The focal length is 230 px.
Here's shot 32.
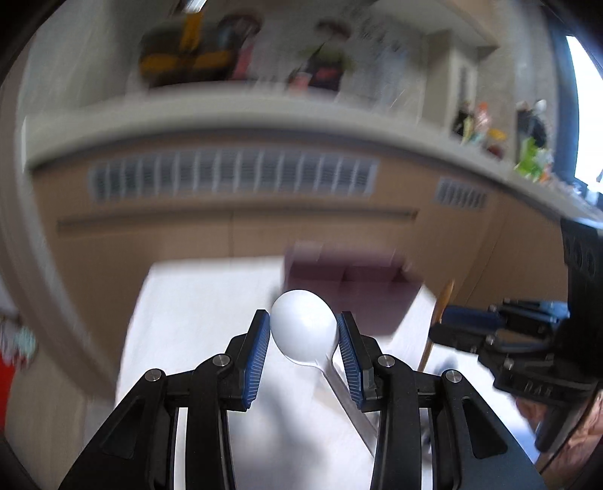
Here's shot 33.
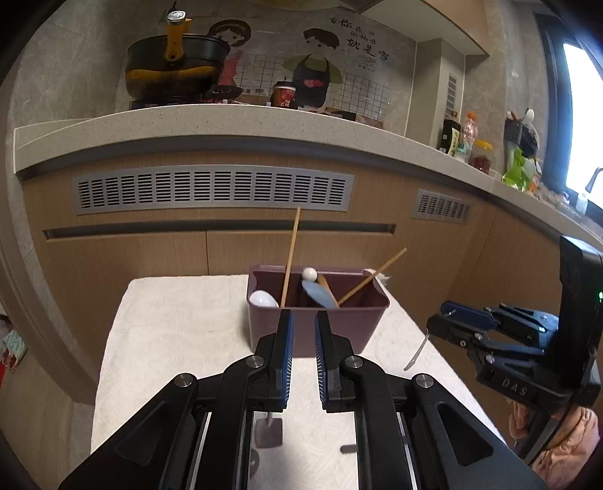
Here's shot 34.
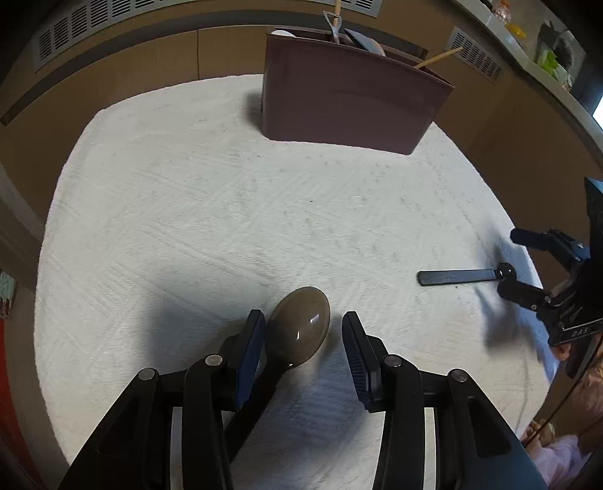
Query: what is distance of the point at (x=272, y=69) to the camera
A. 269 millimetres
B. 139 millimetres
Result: B.
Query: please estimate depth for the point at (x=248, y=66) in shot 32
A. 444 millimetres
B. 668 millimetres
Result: B.
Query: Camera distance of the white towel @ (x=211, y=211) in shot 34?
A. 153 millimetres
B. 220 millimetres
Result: A.
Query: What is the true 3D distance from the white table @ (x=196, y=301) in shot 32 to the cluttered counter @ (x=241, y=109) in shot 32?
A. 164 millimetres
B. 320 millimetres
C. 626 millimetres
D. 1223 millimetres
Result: B.
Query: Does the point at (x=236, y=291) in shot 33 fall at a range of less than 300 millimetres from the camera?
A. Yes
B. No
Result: B.
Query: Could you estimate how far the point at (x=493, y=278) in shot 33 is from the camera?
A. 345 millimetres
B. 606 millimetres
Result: B.
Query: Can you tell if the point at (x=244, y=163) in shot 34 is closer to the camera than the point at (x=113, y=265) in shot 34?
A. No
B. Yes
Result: A.
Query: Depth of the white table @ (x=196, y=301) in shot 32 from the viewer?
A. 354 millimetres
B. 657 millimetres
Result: A.
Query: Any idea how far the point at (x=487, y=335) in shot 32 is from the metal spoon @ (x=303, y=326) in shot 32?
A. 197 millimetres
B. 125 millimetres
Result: B.
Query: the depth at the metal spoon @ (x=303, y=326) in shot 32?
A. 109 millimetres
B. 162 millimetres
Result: A.
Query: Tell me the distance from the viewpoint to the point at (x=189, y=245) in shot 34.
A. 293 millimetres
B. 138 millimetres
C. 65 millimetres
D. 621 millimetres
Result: B.
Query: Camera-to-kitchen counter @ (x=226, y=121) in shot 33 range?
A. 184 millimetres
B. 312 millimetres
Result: B.
